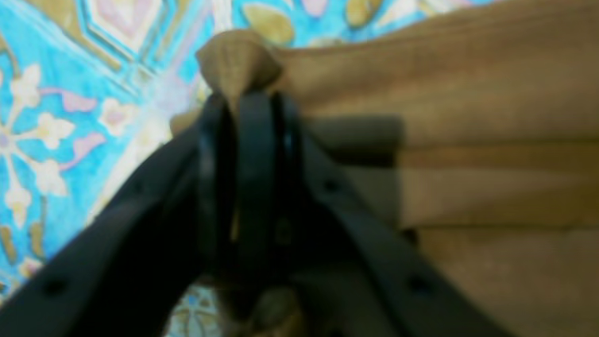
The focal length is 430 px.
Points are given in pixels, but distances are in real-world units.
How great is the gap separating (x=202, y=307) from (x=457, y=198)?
3.58 inches

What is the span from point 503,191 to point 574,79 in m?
0.032

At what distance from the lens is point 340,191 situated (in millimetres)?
89

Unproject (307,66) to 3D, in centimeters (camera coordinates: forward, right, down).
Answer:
(12.0, 0.2, -2.8)

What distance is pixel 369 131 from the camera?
121 mm

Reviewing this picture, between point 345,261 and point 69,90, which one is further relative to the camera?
point 69,90

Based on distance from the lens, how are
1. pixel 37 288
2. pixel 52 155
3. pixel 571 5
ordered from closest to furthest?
pixel 37 288 < pixel 571 5 < pixel 52 155

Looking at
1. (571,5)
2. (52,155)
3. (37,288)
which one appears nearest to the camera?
(37,288)

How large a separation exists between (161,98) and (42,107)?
0.155 feet

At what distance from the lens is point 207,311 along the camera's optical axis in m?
0.150

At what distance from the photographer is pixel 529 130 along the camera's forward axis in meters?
0.117

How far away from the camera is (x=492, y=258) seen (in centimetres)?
12.4

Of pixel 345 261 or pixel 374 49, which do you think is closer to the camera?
pixel 345 261

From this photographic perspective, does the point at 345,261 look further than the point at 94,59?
No

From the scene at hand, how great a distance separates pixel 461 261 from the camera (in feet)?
0.408

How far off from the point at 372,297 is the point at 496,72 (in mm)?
75

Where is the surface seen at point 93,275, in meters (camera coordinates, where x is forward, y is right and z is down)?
(0.062, -0.031, 0.016)

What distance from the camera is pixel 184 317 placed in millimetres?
152

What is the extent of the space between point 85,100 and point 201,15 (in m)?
0.051

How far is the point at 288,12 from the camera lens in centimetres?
12.7

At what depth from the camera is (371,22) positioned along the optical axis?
12.4 cm

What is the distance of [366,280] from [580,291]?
82 mm

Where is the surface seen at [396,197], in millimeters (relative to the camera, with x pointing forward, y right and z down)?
(122, 26, 8)
